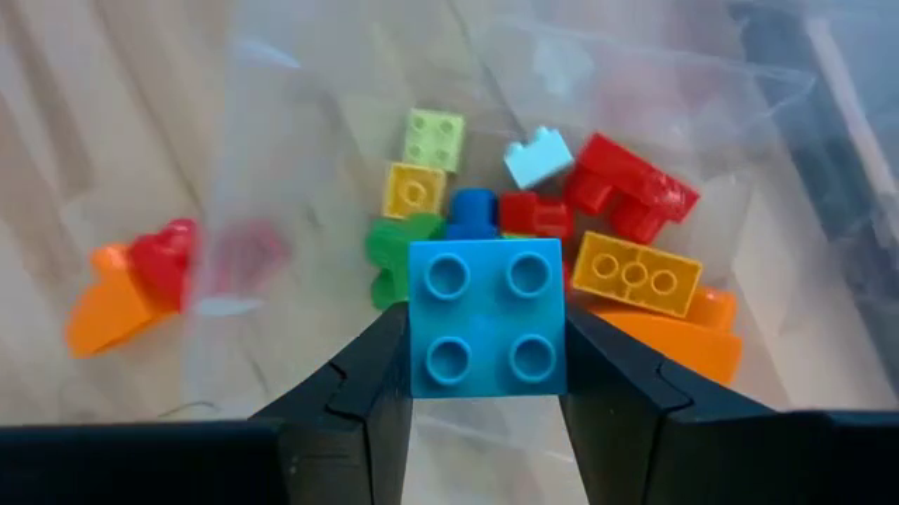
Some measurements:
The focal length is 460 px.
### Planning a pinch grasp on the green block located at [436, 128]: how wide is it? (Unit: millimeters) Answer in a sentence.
I'd say 32mm.

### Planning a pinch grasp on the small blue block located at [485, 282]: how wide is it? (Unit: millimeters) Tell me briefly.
Something like 31mm.

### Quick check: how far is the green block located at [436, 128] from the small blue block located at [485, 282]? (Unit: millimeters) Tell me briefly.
Straight line: 185mm.

